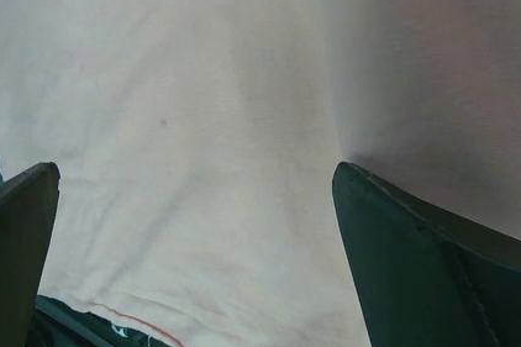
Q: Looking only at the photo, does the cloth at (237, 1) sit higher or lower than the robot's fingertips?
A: Higher.
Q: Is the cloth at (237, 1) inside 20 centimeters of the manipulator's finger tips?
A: Yes.
